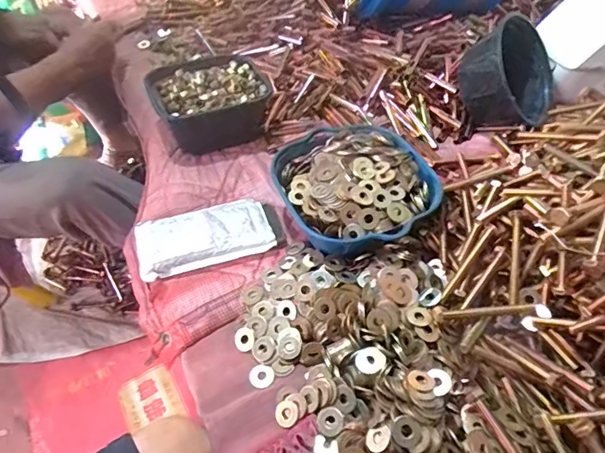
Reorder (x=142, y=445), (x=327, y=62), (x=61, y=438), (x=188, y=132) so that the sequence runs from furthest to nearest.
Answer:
(x=61, y=438) → (x=327, y=62) → (x=188, y=132) → (x=142, y=445)

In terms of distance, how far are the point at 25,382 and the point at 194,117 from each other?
70.5cm

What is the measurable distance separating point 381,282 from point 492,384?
0.473 feet

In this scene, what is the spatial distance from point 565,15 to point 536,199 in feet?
1.507

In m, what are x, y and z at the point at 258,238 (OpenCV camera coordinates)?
(-0.055, 0.014, 0.574)

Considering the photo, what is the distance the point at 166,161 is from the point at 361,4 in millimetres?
451

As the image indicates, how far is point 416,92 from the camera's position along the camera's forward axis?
0.740 metres

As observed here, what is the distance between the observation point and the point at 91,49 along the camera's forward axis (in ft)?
2.856

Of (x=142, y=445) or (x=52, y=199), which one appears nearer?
(x=142, y=445)

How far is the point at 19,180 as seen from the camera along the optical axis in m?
0.723

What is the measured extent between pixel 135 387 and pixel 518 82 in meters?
0.902

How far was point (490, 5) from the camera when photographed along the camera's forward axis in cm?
84.6

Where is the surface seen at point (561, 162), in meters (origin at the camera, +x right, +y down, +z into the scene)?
(0.304, -0.075, 0.545)

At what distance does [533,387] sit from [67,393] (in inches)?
34.78

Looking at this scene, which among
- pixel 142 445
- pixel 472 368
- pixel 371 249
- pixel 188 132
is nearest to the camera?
pixel 142 445

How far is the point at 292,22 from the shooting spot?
0.920 meters

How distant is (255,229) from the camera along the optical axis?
1.908 feet

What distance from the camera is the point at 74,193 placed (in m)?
0.735

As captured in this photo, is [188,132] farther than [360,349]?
Yes

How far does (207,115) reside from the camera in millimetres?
664

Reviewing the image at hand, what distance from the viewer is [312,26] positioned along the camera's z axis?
0.857 meters

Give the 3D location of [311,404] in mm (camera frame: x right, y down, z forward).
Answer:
(8, 172, 449)

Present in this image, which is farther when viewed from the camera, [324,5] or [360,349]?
[324,5]
